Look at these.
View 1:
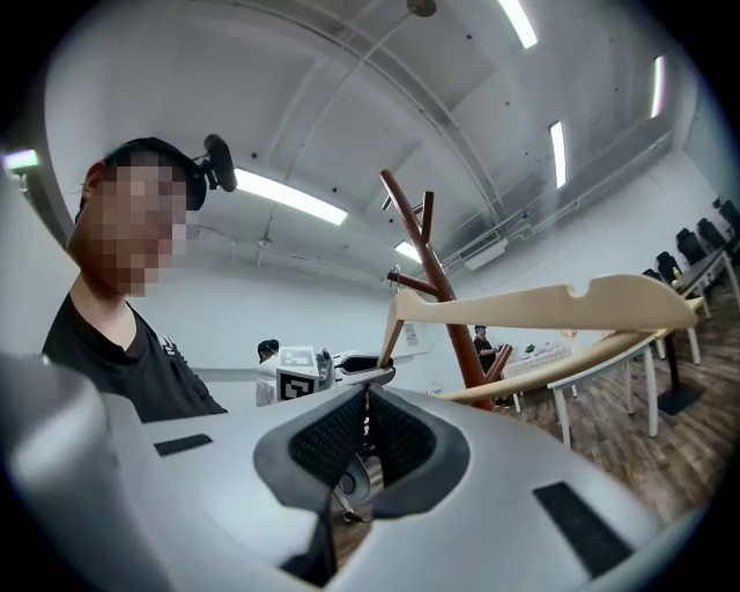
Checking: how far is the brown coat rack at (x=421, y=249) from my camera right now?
0.33 m.
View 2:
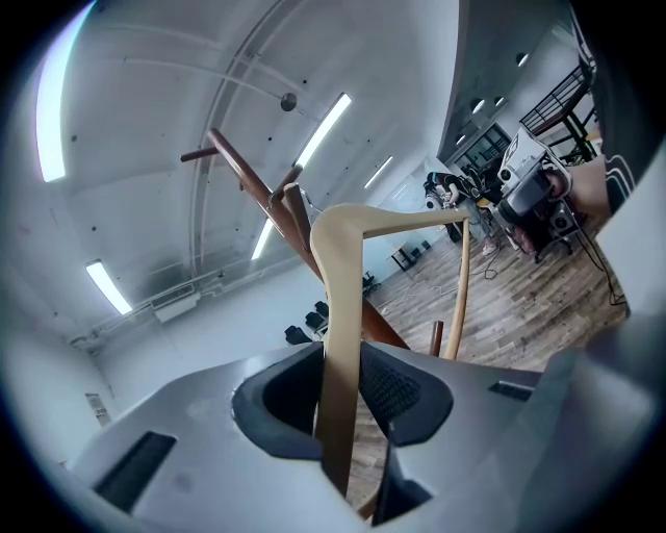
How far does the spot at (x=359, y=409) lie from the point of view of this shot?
1.39 m.
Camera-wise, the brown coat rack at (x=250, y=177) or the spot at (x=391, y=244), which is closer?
The brown coat rack at (x=250, y=177).
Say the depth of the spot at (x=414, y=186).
4.65 m.
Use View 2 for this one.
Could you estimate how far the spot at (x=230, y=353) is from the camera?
2.67 m.
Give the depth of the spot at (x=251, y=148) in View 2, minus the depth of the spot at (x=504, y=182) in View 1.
-0.39 m.
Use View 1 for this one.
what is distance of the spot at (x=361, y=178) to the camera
2.02 m.
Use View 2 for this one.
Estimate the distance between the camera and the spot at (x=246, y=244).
3.71 m.
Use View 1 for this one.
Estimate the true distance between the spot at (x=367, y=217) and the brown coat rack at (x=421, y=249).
2.49 m.
